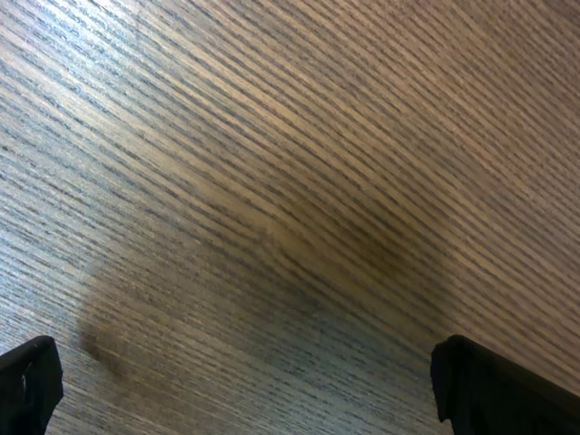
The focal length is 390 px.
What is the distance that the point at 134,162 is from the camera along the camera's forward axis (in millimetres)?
100

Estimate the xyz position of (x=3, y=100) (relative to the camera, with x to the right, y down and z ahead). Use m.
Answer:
(-0.072, -0.029, 0.092)

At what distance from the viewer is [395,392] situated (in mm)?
125

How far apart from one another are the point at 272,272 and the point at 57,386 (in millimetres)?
61

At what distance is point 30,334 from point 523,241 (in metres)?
0.146

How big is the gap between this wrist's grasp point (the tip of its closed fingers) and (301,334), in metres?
0.025

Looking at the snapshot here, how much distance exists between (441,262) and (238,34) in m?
0.087

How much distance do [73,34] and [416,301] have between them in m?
0.120

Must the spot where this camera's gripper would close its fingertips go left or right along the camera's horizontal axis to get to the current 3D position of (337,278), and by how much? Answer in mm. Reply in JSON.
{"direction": "right", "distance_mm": 23}

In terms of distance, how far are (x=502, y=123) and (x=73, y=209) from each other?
12.3 centimetres

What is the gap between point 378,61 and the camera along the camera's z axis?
0.358 feet

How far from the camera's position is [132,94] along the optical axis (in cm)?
9.8

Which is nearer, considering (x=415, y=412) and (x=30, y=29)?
(x=30, y=29)

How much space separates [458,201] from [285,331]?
6.3 cm

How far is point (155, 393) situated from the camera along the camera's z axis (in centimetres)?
11.0

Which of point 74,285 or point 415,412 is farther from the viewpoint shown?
point 415,412

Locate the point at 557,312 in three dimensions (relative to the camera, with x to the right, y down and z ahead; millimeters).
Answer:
(85, 30, 132)

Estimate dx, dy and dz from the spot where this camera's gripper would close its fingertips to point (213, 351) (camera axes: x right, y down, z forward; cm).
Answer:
(-1.3, 0.5, 1.7)

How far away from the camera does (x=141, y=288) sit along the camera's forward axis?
0.105 meters

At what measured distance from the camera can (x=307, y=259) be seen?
0.371 feet

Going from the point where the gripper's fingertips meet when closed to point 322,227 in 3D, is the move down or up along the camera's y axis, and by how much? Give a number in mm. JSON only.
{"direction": "up", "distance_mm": 31}

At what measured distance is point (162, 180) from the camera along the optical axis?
102 mm

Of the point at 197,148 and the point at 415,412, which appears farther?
the point at 415,412

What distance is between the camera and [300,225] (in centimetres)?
11.1

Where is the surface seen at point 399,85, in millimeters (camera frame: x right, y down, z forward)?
(30, -37, 111)
